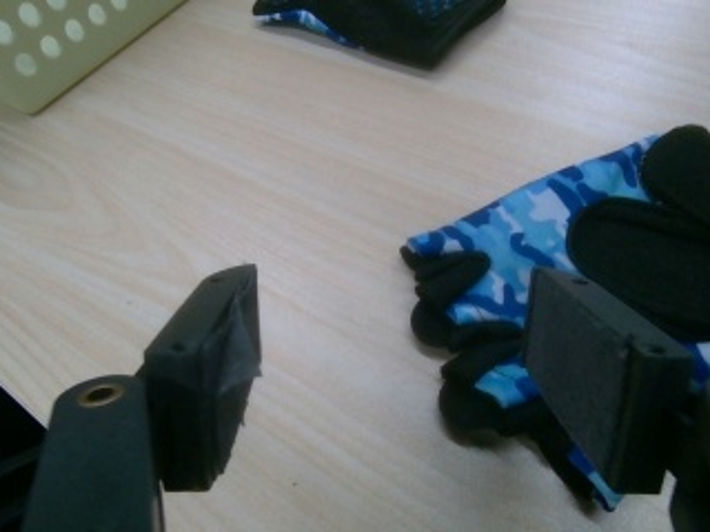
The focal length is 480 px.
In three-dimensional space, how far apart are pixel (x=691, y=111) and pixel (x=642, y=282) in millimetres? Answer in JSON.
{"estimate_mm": 96}
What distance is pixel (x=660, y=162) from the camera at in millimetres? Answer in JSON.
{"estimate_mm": 154}
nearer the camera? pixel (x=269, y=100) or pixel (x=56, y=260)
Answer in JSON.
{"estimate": "pixel (x=56, y=260)"}
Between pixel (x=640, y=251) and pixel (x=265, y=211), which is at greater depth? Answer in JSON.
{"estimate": "pixel (x=265, y=211)"}
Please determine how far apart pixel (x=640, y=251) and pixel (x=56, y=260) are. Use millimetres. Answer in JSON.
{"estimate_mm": 202}
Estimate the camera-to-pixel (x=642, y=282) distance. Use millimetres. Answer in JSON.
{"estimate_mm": 137}
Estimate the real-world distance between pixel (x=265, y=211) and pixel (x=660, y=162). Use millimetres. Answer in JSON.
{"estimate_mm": 135}
